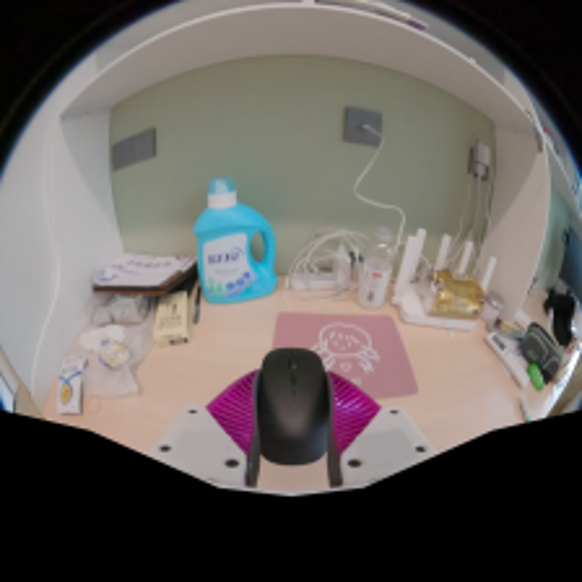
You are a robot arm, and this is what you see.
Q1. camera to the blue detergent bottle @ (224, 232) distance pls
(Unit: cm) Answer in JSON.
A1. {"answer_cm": 43}

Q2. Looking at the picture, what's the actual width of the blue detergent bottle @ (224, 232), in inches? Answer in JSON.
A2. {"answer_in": 7}

